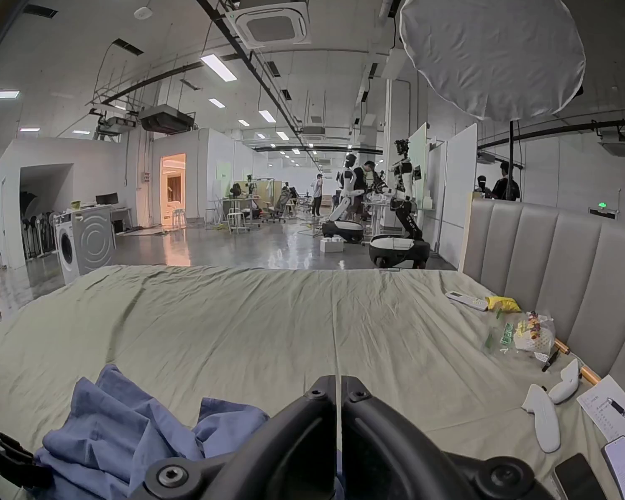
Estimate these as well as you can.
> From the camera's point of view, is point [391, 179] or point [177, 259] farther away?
Point [177, 259]
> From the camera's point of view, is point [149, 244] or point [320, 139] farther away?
Point [320, 139]
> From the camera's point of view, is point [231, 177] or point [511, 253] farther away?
Point [231, 177]
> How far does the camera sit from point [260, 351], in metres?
0.45 meters
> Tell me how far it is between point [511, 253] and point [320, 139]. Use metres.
7.53 meters
